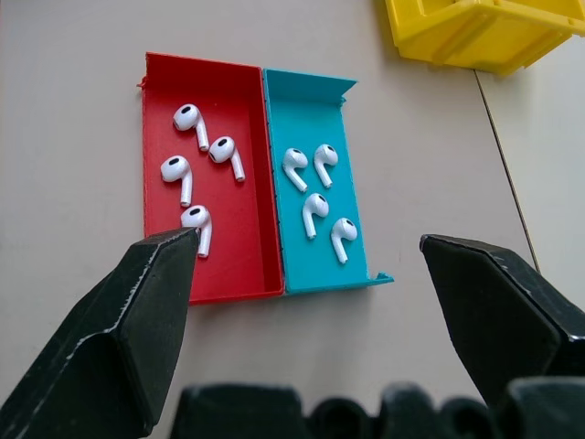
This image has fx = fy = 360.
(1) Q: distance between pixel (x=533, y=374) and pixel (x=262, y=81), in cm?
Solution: 21.3
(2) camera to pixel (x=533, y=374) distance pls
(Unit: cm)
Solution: 6.2
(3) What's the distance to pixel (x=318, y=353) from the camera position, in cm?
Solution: 21.8
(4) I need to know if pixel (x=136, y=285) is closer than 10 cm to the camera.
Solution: Yes
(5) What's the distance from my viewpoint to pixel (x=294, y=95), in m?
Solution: 0.260
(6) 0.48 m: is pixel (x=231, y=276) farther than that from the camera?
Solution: No
